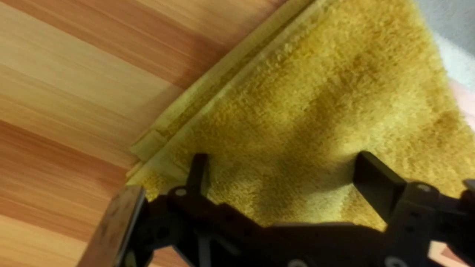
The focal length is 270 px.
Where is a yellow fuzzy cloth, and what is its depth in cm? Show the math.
Location: (325, 90)
Edges: (163, 114), (460, 114)
Size in the image = 460 - 163 = 297 px
Real size: about 17.1 cm
Depth = focal length * real size / size in the image = 270 * 17.1 / 297 = 15.5 cm
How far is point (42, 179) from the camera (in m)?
0.160
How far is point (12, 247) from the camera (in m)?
0.172
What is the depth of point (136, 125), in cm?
15.4
